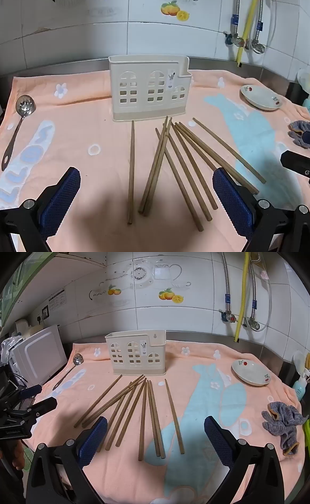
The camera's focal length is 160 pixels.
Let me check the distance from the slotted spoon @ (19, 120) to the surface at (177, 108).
It's about 17.1 inches.

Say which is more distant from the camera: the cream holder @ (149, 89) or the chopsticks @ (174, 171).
The cream holder is further.

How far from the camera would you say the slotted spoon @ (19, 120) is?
Maybe 13.4 inches.

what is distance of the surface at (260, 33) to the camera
Depth: 21.2 inches.

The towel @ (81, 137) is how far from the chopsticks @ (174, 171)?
Estimated: 8.0 inches.

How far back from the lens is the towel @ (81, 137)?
About 12.7 inches.

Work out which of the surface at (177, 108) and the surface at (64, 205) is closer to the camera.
It's the surface at (64, 205).

